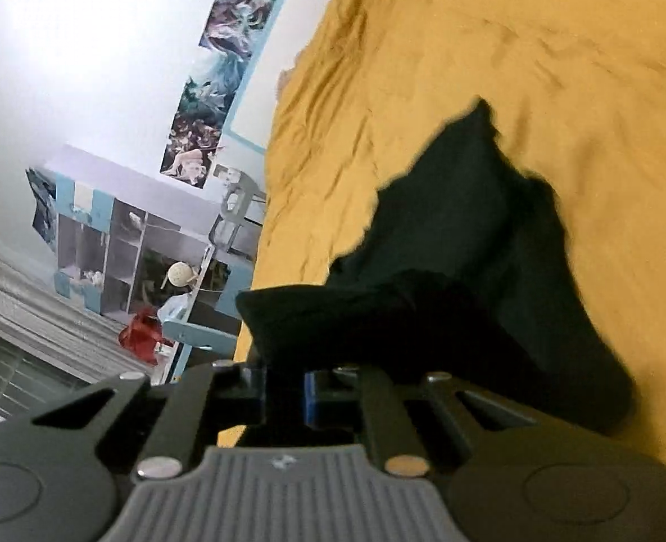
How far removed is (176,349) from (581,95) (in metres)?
2.541

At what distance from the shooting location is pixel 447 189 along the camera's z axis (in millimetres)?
464

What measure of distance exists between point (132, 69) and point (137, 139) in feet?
1.444

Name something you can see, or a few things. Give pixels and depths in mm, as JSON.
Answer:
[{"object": "red bag", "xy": [141, 337], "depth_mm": 2768}, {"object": "yellow bedspread", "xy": [571, 8], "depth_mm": 312}]

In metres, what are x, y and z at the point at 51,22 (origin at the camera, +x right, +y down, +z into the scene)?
(-1.495, -1.339, 1.598)

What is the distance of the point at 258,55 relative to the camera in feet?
5.946

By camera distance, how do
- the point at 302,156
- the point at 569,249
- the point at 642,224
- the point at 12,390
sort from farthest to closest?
the point at 12,390 > the point at 302,156 > the point at 569,249 > the point at 642,224

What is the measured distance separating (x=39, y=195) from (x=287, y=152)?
1.995 m

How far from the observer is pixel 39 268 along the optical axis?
109.14 inches

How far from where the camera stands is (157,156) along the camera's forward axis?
7.406 ft

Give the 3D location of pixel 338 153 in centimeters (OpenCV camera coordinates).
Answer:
(1.9, -35.4, 125.2)

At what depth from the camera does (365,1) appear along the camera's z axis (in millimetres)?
1310

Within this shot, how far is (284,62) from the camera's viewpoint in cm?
181.9

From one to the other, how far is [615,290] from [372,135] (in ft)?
2.663

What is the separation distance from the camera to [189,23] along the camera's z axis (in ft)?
5.611

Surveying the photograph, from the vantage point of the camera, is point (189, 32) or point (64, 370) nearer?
point (189, 32)

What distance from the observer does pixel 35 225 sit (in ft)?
8.477
